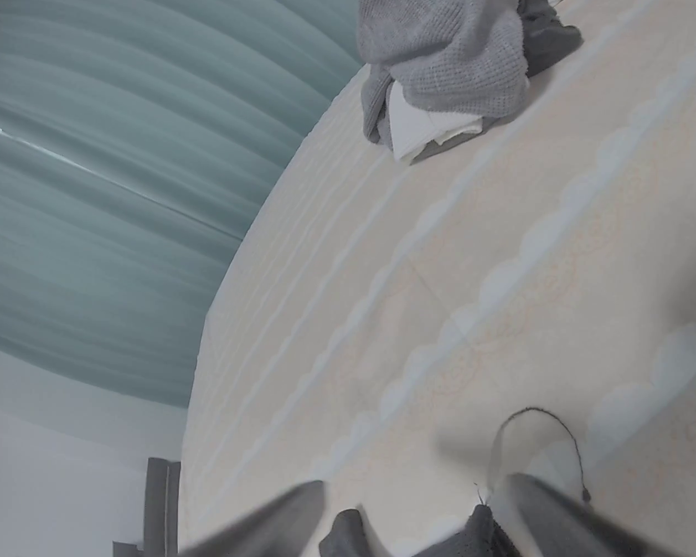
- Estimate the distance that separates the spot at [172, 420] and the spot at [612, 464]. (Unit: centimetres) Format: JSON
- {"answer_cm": 292.2}
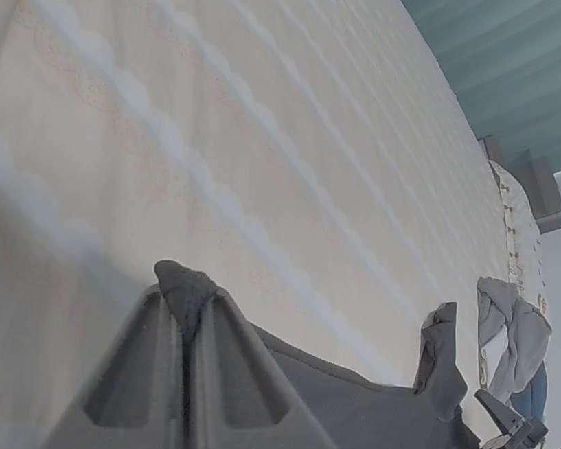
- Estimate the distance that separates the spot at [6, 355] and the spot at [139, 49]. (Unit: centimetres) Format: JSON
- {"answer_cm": 16.8}
